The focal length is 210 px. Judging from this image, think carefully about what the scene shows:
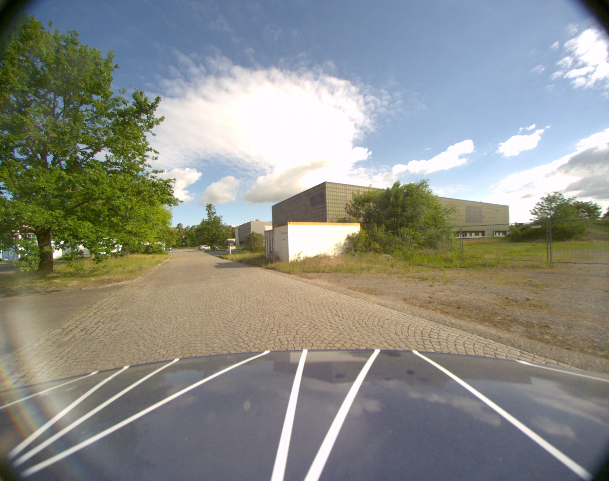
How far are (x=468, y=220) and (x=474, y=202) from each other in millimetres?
5627

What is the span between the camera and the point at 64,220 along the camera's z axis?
8.10 metres

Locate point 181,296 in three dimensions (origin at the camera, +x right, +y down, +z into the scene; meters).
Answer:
(-4.28, 1.82, 7.34)

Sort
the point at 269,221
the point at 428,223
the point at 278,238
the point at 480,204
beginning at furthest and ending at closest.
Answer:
the point at 269,221 → the point at 480,204 → the point at 428,223 → the point at 278,238

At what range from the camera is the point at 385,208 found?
2013cm

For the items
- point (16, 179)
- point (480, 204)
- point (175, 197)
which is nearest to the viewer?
point (16, 179)

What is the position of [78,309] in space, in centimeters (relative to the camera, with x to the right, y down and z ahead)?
(-648, 189, 610)

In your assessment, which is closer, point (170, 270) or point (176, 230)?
point (170, 270)

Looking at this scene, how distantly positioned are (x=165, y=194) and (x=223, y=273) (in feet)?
17.0

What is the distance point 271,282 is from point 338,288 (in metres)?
3.01

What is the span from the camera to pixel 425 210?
55.5 ft

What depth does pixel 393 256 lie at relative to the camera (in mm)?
13920

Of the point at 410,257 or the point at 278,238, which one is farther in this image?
the point at 278,238

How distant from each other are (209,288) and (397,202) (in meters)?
16.7

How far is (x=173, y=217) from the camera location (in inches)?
1114

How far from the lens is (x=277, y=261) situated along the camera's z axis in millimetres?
14946

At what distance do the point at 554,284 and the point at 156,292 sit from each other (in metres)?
13.6

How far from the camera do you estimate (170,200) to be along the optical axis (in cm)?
1104

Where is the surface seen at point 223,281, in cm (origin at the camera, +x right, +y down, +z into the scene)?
(-374, 177, 970)

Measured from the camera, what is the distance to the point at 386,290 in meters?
6.82

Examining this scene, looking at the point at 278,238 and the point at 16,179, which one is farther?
the point at 278,238

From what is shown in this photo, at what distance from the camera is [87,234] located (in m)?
8.37

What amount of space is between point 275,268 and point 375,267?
5.45 metres
